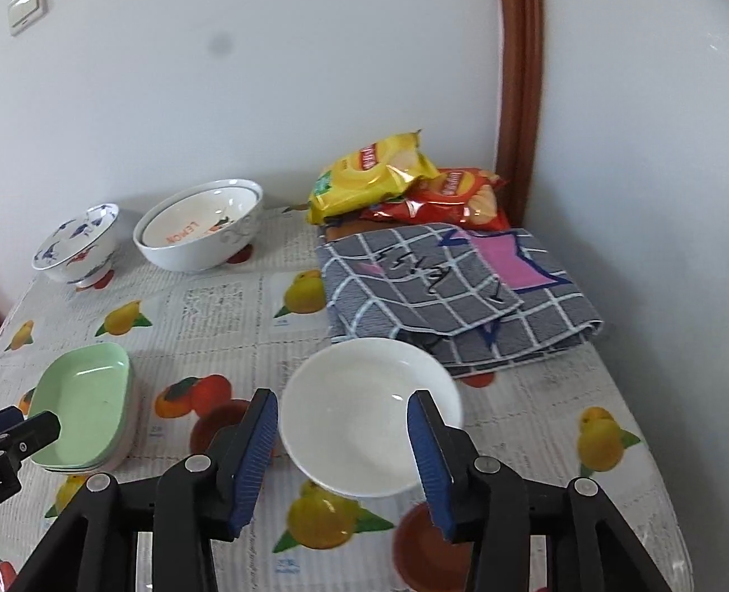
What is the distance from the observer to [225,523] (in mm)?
57

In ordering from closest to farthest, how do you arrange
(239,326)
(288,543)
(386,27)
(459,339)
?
(288,543), (459,339), (239,326), (386,27)

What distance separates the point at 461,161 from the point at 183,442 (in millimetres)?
609

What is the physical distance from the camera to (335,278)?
335mm

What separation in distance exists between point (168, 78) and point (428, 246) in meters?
0.47

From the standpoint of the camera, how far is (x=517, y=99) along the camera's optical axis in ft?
1.59

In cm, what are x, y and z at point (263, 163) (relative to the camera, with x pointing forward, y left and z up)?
(52.5, 16.4, 22.2)

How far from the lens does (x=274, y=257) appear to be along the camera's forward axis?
0.45 metres

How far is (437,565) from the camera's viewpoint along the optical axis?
16.8 cm

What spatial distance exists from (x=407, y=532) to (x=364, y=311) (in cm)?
17.7

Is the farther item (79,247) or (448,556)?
(79,247)

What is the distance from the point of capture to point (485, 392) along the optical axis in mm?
287

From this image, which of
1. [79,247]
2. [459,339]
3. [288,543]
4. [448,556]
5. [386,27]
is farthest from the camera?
[79,247]

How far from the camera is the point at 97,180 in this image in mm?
454

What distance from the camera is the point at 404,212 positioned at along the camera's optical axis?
1.497 feet

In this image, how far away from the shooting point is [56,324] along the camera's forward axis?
365mm

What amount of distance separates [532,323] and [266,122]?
47.2 cm

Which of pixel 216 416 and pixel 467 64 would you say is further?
pixel 467 64

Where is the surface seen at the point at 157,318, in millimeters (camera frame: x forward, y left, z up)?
(367, 252, -25)

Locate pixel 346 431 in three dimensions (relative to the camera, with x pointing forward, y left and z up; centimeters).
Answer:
(23.8, 1.2, -9.9)

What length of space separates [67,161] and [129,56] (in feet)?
0.74

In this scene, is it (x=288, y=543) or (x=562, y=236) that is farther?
(x=562, y=236)

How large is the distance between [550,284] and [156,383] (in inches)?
16.72
